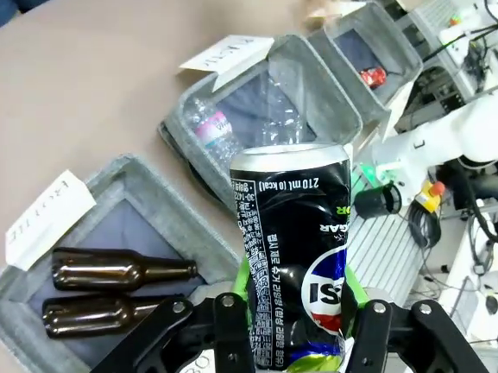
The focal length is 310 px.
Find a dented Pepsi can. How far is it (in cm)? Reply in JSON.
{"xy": [291, 188], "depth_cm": 11.2}
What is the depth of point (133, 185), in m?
0.404
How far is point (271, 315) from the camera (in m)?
0.128
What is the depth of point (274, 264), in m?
0.122
